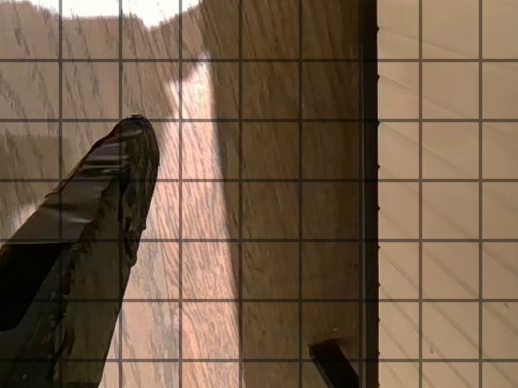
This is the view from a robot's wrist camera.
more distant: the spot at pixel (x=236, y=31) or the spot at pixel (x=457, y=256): the spot at pixel (x=236, y=31)
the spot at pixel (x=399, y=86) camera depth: 24.9 centimetres
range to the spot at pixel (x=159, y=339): 42.2 centimetres
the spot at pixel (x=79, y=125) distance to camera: 35.7 centimetres
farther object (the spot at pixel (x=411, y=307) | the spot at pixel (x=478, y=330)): the spot at pixel (x=411, y=307)
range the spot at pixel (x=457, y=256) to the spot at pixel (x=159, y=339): 24.9 centimetres
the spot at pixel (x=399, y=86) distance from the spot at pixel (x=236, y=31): 13.8 centimetres
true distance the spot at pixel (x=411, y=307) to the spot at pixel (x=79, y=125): 20.4 centimetres
